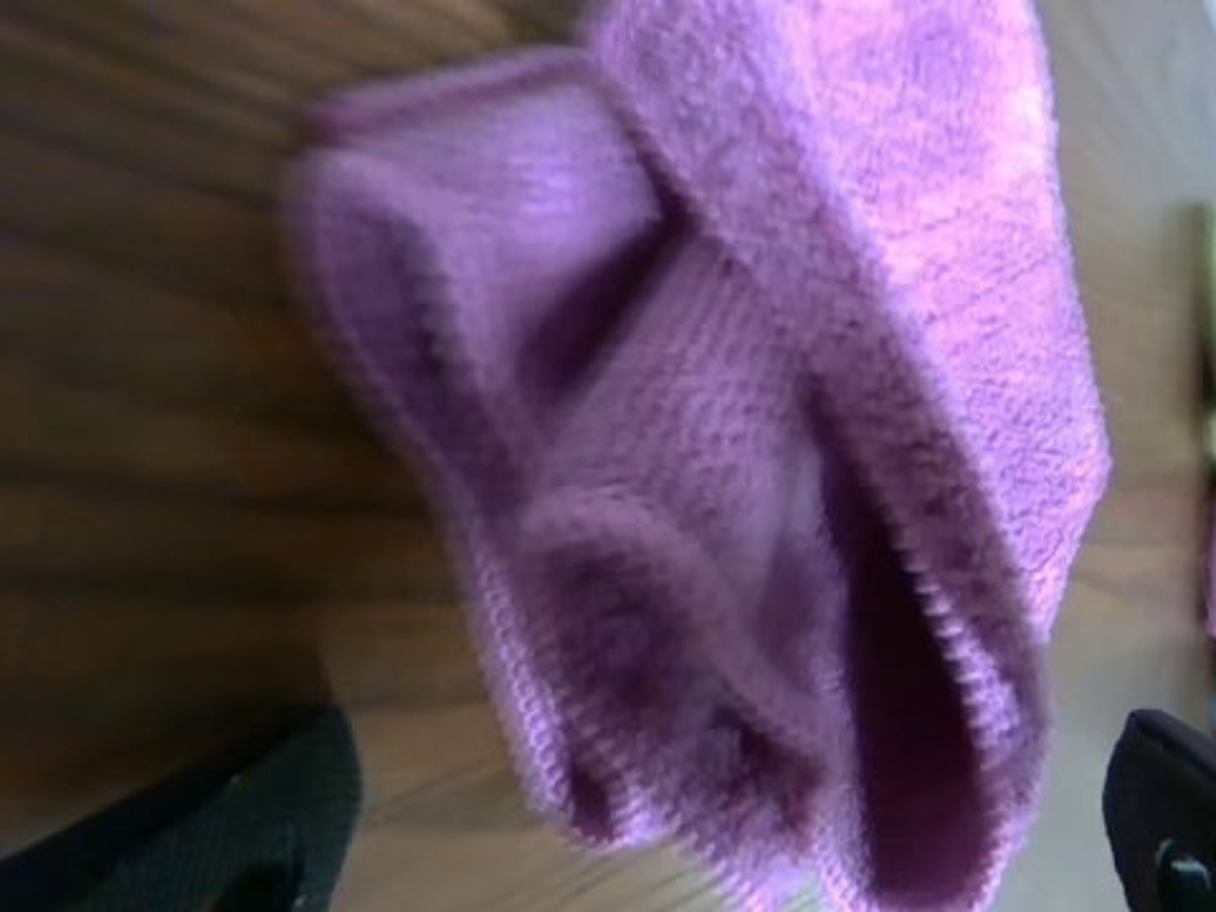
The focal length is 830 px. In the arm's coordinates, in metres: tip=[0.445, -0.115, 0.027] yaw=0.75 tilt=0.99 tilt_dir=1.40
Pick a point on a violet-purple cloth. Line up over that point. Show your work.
Violet-purple cloth: at (680, 241)
Where the gripper would land: (716, 749)
Gap right in the picture ≈ -0.010 m
Gap up in the picture ≈ 0.056 m
Picture right, in the arm's axes = (cos(yaw), sin(yaw)) = (cos(0.75), sin(0.75)) = (0.732, 0.682)
Picture up, in the arm's axes = (-sin(yaw), cos(yaw)) = (-0.682, 0.732)
Move = gap right × picture right + gap up × picture up = -0.010 × (0.732, 0.682) + 0.056 × (-0.682, 0.732) = (-0.046, 0.034) m
Goal = tip + move = (0.445, -0.115) + (-0.046, 0.034) = (0.399, -0.081) m
Distance to move = √((-0.046)² + 0.034²) = 0.057 m
Lined up already (within 0.02 m)? 0.057 ≥ 0.02, so no
